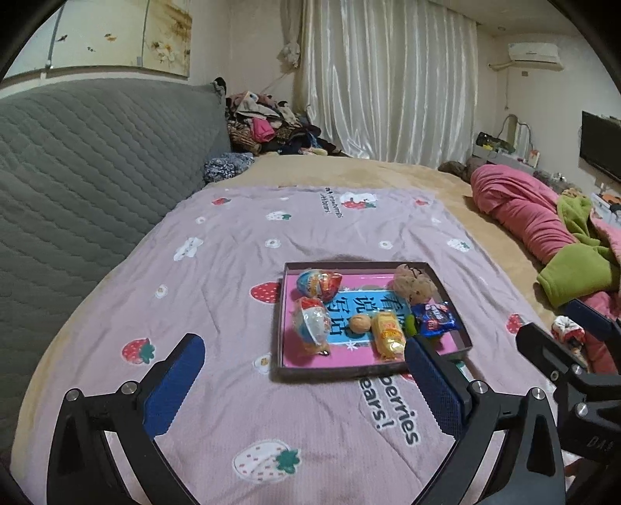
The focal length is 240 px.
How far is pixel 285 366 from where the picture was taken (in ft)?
1.044

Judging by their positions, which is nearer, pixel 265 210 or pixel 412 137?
pixel 265 210

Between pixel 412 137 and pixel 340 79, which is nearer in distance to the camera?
pixel 340 79

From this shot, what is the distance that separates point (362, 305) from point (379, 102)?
250.0cm

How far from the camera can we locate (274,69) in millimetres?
1905

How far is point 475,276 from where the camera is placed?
472mm

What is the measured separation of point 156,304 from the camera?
39.1 centimetres

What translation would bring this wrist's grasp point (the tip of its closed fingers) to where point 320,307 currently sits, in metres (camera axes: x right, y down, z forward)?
(0.019, 0.020, 0.188)

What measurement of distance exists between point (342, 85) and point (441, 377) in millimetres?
2668

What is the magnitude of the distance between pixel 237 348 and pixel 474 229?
0.820 meters

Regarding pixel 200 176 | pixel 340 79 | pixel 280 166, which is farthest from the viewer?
pixel 340 79

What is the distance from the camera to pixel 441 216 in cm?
72.7

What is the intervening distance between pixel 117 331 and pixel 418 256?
65.8 centimetres

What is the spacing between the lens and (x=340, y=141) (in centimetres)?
219.5

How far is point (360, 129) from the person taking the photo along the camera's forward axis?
2.181 m

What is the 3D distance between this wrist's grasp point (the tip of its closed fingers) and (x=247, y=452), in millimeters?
209

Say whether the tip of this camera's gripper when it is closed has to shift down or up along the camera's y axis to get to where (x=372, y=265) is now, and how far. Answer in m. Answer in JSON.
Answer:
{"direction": "up", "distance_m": 0.036}

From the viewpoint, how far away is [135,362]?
28.3 cm

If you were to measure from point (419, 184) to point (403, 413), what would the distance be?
44.16 inches

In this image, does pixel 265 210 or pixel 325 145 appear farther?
pixel 325 145

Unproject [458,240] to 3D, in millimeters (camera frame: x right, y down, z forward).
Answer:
(449, -77, 605)

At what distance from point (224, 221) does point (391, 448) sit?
0.652 metres

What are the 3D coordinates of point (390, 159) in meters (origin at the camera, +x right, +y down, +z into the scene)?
(0.941, -1.210, 2.406)

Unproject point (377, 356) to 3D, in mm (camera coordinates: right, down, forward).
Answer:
(106, 136, 334)

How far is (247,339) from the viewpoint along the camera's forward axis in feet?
1.168

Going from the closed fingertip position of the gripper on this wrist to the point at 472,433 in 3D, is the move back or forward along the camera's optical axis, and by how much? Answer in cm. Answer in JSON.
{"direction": "back", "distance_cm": 8.7}

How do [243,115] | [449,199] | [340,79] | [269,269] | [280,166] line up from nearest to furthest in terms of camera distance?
[269,269] < [449,199] < [280,166] < [243,115] < [340,79]
